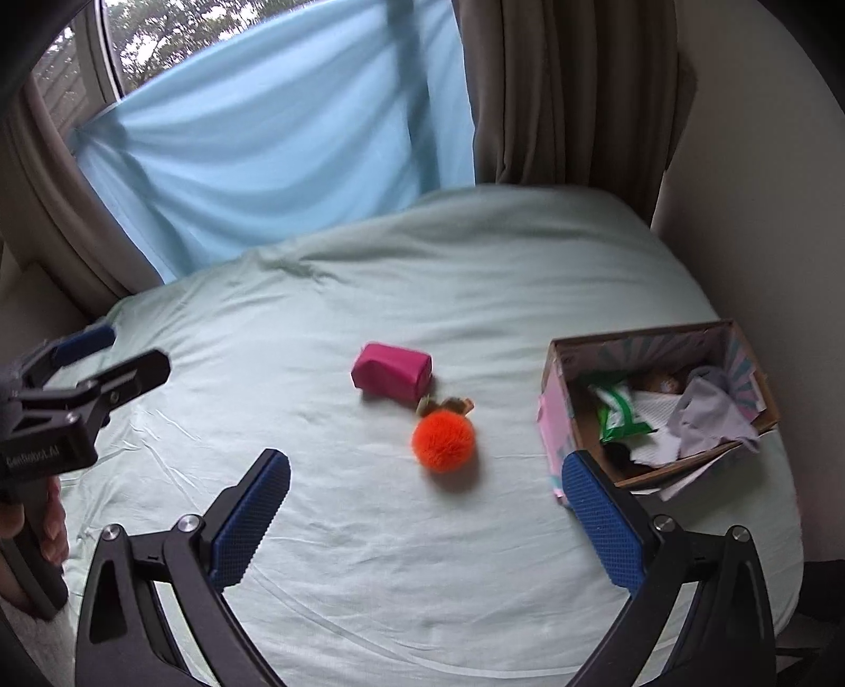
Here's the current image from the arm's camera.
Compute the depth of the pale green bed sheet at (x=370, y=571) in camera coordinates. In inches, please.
About 11.8 in from the camera.
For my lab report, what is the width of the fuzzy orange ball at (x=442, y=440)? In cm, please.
6.9 cm wide.
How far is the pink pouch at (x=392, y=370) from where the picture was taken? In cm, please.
39.3 cm from the camera.
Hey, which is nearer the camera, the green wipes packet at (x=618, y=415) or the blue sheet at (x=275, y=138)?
Pretty sure it's the green wipes packet.
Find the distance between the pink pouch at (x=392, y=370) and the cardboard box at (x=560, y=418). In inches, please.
Straight line: 8.0 in.
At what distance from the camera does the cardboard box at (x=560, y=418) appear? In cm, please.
29.7 cm, roughly.
